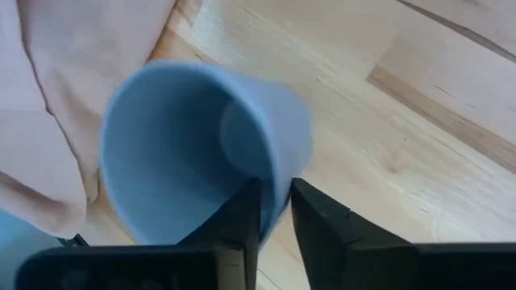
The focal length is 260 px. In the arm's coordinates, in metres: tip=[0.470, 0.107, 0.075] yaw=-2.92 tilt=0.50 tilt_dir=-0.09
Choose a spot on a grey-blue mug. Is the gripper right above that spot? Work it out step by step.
Grey-blue mug: at (193, 145)
Going straight down, the gripper lands at: (326, 152)
Error right in the picture ~ -0.068 m
Error up in the picture ~ 0.007 m
Picture right, in the arm's axes = (cos(yaw), sin(yaw)) = (cos(-2.92), sin(-2.92)) = (-0.976, -0.220)
Picture up, in the arm's axes = (-sin(yaw), cos(yaw)) = (0.220, -0.976)
Move = error right * picture right + error up * picture up = -0.068 * (-0.976, -0.220) + 0.007 * (0.220, -0.976) = (0.068, 0.008) m
New position = tip + move = (0.470, 0.107) + (0.068, 0.008) = (0.538, 0.115) m
Distance to move = sqrt(0.068**2 + 0.008**2) = 0.068 m
Lined up (within 0.02 m)? 0.068 >= 0.02, so no
